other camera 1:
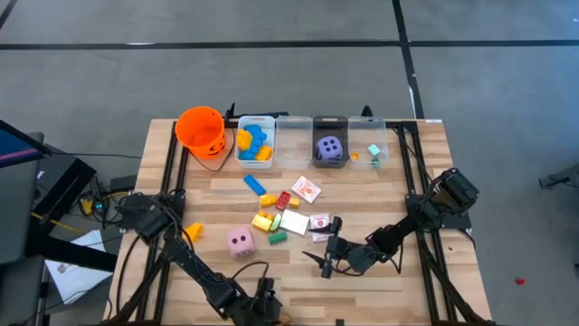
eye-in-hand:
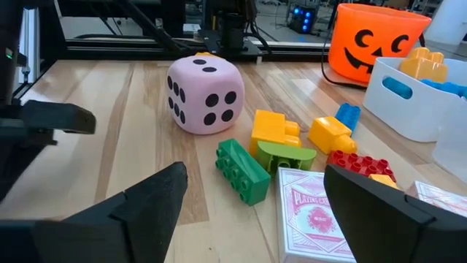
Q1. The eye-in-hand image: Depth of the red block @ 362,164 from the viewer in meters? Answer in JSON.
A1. {"answer_m": 0.259}

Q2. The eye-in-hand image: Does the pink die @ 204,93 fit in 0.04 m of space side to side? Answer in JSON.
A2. {"answer": false}

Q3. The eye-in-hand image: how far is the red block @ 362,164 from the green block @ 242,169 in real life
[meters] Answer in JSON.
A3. {"answer_m": 0.138}

